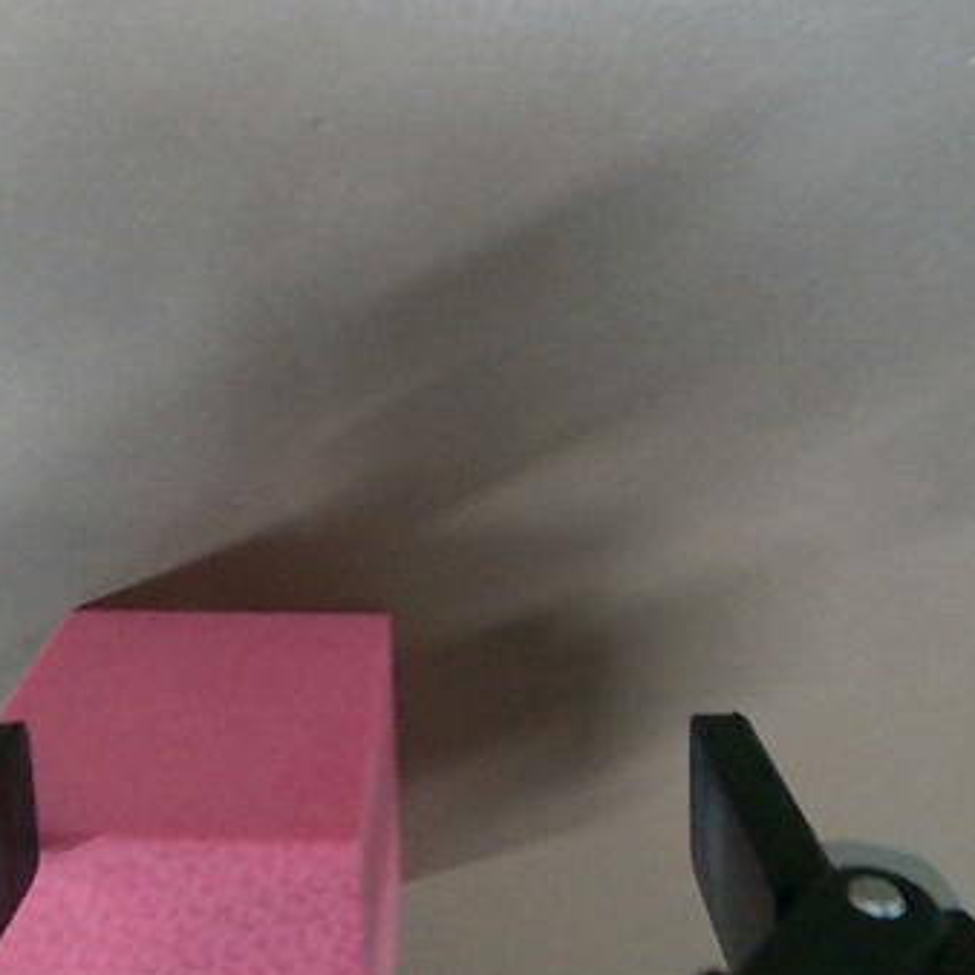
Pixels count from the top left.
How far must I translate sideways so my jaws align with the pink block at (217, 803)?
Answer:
2.0 cm to the left
